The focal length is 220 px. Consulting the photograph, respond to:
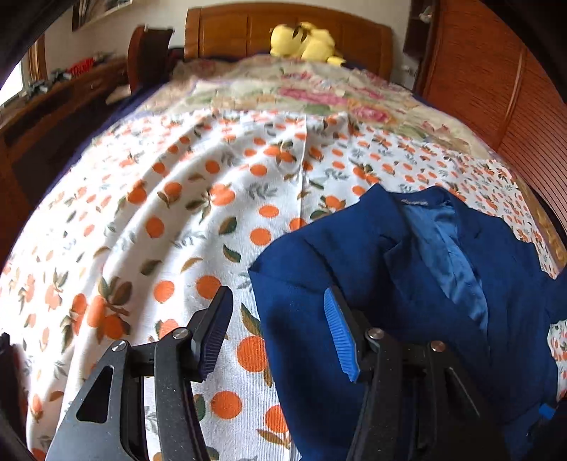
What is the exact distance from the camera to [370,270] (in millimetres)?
164

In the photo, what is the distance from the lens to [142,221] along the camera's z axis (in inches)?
6.76

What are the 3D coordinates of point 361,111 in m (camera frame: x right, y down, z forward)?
(0.234, -0.358, 0.512)

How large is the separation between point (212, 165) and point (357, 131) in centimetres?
31.3

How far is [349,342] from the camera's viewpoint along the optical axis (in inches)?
2.94

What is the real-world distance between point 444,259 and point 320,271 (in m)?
0.157

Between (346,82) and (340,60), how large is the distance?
29.7 cm

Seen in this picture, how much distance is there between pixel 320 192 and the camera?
24.9 cm

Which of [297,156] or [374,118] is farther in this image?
[374,118]

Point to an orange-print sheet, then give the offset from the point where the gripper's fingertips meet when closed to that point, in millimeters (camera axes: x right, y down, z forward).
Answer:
(160, 213), offset (-113, -59, 57)

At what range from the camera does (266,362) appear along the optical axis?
132 millimetres

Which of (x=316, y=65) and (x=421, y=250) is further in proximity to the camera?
(x=316, y=65)

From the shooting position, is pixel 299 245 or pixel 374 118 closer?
pixel 299 245

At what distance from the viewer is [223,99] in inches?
19.14

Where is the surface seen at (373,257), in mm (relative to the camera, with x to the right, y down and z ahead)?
(81, 17, 175)

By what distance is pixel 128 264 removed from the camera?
148 mm

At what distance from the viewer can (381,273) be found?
167 millimetres

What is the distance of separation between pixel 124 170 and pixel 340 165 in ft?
1.074

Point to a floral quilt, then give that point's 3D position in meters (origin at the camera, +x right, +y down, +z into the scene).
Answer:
[301,92], at (0.075, -0.471, 0.592)
